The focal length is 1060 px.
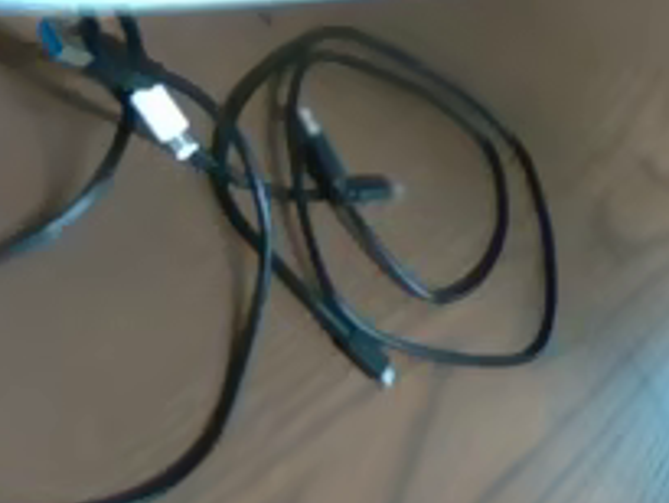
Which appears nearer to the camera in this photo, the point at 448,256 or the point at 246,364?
the point at 246,364

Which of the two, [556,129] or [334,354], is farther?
[556,129]

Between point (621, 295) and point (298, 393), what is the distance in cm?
21.9

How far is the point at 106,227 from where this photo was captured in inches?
15.65

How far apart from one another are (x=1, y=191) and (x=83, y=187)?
27 millimetres

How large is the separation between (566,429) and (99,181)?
236 mm

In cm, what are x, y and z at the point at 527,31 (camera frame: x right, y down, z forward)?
(10.8, -12.3, 59.0)

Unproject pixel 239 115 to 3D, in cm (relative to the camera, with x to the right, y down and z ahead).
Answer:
(-3.5, -5.4, 44.9)

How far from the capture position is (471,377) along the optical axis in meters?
0.470

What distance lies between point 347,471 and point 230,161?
5.09 inches

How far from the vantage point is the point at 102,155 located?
408mm

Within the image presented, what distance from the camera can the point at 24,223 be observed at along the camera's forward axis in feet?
1.251

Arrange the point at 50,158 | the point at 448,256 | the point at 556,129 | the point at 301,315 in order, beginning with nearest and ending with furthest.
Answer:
the point at 50,158 < the point at 301,315 < the point at 448,256 < the point at 556,129

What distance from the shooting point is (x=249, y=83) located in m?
0.459

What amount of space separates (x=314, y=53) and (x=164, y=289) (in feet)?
0.462

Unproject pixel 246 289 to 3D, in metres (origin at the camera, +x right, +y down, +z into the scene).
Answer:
(-0.031, 0.014, 0.420)

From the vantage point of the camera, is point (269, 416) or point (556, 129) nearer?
point (269, 416)

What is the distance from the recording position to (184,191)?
0.421 meters

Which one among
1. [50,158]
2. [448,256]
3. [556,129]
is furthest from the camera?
[556,129]

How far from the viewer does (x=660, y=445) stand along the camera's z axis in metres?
0.530

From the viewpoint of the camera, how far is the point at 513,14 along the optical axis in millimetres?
590

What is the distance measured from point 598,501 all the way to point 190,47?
26.9cm

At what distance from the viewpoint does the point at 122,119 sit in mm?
417
